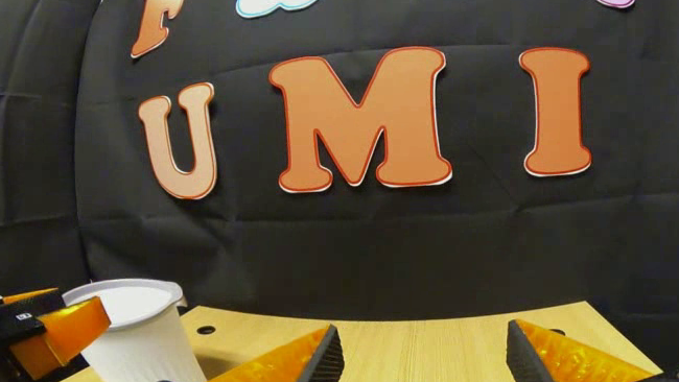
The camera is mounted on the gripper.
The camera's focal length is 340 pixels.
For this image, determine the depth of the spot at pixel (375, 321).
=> 716 mm
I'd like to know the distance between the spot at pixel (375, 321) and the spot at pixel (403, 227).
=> 277 mm
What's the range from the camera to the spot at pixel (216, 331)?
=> 713 mm
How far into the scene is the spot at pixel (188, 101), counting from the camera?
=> 679 mm
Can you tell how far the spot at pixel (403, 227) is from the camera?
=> 644 mm
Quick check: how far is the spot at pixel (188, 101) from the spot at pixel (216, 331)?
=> 601 mm
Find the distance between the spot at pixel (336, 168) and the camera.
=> 648 mm
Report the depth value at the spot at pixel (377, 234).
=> 659 mm
